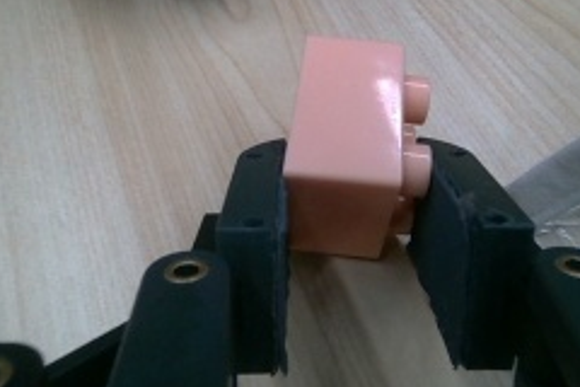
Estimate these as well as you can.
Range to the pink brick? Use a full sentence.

Relative to the camera, the pink brick sits at a depth of 3.3 inches.

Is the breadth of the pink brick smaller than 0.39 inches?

No

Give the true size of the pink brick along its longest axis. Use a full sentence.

The true length of the pink brick, not its pixel size, is 1.6 inches.

